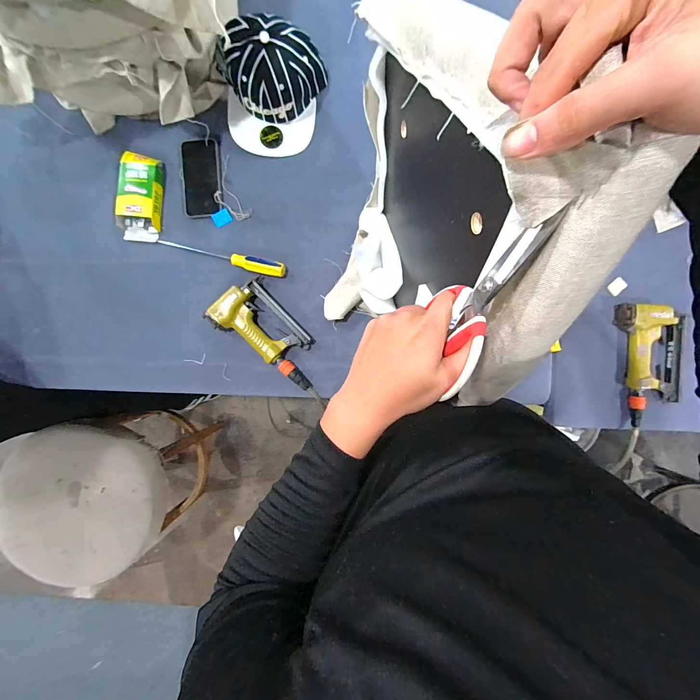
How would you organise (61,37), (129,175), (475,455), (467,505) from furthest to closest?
(129,175)
(61,37)
(475,455)
(467,505)

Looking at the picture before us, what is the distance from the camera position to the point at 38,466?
0.939 meters

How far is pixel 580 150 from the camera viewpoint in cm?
18.2

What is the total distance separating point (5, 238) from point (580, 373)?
4.138 feet

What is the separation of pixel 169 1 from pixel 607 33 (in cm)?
59.7

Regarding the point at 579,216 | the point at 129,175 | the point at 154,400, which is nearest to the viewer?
the point at 579,216

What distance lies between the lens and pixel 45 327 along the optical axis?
28.80 inches

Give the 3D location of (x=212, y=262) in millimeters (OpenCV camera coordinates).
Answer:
(-292, -185, 706)

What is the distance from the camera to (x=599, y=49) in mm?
159

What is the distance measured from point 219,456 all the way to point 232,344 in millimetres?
1015

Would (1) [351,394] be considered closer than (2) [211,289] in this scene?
Yes

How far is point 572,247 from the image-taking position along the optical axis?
21.7 cm

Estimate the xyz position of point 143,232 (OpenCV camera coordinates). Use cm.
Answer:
(-44.0, -25.0, 71.0)

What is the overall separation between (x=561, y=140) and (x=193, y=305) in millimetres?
701

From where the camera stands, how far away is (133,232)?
707mm

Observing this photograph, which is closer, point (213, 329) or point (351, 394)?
point (351, 394)

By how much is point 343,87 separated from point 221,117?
26.6 cm

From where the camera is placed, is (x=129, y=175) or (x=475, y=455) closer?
(x=475, y=455)

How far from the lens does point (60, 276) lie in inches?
28.61

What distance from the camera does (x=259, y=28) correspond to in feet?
1.925

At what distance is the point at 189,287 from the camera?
0.711 m

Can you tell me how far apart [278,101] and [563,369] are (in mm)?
784

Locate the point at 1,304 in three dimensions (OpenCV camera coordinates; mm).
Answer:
(-765, -99, 729)
